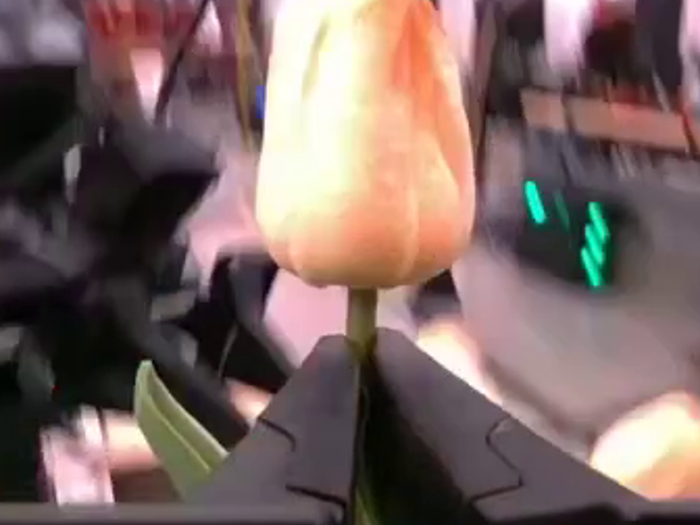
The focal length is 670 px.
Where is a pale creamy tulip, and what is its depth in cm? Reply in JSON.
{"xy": [365, 184], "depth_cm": 9.2}
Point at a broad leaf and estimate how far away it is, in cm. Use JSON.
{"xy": [186, 461], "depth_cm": 13.0}
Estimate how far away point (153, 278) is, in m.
0.266
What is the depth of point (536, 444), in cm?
6.7
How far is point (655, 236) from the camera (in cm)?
373.6
